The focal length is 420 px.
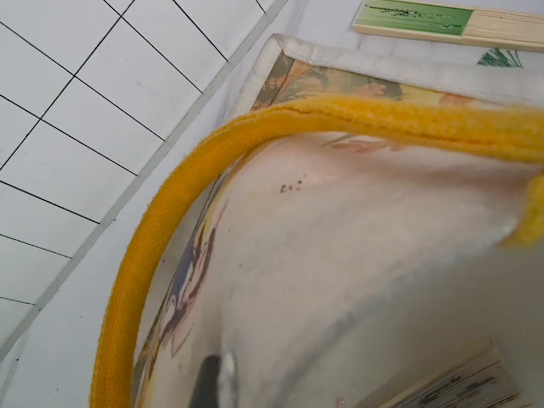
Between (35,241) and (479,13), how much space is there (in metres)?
0.52

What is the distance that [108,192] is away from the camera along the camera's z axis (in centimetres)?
52.0

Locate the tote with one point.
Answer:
(353,254)

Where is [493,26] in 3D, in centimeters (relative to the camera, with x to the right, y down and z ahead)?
(18.1, -14.0, 35.2)

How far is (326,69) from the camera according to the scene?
41.5 cm

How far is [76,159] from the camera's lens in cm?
46.6

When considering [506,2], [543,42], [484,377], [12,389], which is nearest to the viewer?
[484,377]

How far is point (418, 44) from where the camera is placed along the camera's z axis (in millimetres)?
383

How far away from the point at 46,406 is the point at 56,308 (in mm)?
94

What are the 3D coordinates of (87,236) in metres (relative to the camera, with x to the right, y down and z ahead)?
(-0.234, 0.037, 0.518)

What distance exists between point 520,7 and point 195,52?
326 millimetres

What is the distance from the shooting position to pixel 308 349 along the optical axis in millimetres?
82

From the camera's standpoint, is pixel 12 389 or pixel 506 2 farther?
pixel 12 389

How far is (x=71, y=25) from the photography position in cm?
38.2

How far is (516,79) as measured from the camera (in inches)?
13.19

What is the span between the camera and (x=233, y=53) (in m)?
0.50
